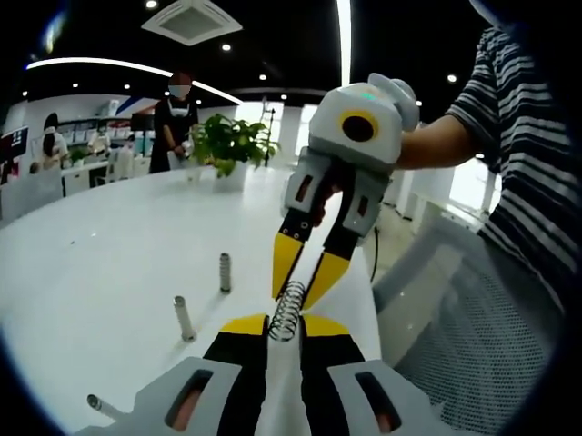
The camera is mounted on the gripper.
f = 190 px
The camera is separated from pixel 150,189 by 665 mm.
From the viewpoint of this photo, pixel 342,213 is 152 mm away.
Between pixel 247,287 and the spring at pixel 288,308, the nearer to the camera turns out to be the spring at pixel 288,308.
Measured from the camera, pixel 421,103 is 2800 mm away.
Of pixel 310,322 and pixel 313,103, the one farther from the camera is pixel 313,103.
Pixel 317,269 sits 137 mm from the camera.
A string stretched from the spring at pixel 288,308 to pixel 313,103 would measure 5501 mm.
